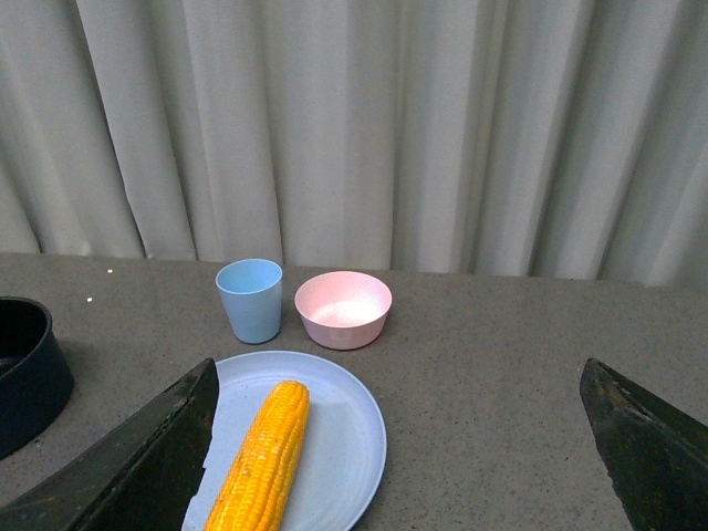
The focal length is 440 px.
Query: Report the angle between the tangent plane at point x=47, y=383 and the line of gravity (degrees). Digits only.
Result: 5
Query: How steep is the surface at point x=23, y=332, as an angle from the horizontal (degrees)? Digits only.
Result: 82
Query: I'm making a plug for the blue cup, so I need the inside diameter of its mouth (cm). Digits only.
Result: 7.2
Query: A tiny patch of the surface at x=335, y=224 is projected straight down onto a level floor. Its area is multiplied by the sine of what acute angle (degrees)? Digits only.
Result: 5
